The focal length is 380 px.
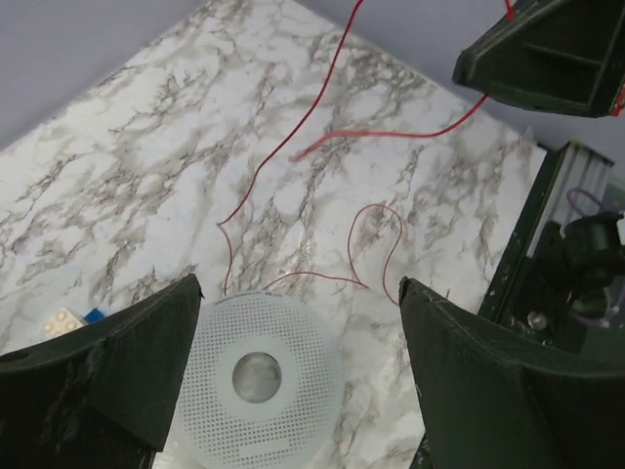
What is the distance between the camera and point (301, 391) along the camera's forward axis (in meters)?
0.425

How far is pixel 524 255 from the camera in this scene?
62.4 cm

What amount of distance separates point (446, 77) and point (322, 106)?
278 mm

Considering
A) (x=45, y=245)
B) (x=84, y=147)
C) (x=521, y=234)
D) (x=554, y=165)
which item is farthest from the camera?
(x=554, y=165)

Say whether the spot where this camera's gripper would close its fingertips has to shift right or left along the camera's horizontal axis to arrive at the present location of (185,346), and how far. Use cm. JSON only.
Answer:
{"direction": "left", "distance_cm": 3.9}

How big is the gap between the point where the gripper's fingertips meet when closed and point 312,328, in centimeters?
31.9

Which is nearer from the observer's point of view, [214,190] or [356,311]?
[356,311]

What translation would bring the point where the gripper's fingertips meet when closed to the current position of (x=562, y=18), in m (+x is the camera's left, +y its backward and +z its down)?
(-0.130, -0.040, -0.129)

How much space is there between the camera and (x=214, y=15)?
725 mm

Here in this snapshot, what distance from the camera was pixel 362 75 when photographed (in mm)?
726

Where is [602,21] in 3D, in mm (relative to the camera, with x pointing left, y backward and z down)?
(-148, -195, -112)

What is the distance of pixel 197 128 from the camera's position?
61.8 centimetres

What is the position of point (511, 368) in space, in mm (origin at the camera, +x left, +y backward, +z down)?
(-34, -66, 23)

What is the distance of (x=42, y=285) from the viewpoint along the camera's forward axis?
0.486 metres

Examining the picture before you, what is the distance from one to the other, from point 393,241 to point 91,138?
490 mm

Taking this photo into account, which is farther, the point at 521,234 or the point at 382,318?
the point at 521,234

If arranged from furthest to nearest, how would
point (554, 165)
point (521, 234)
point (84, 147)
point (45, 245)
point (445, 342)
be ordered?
point (554, 165) > point (521, 234) > point (84, 147) > point (45, 245) > point (445, 342)

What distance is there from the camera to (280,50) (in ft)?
2.349

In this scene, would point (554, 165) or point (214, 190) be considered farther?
point (554, 165)

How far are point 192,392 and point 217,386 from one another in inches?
1.02

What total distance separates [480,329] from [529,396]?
33mm

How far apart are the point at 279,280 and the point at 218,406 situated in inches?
7.40

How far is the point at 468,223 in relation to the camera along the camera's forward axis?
632 millimetres

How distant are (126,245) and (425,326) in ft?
1.650

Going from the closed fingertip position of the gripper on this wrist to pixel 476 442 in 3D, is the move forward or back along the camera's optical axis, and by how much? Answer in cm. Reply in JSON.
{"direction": "back", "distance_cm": 6.9}

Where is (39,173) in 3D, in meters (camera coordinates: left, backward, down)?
(0.397, -0.544, -0.095)

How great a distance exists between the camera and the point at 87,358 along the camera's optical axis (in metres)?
0.077
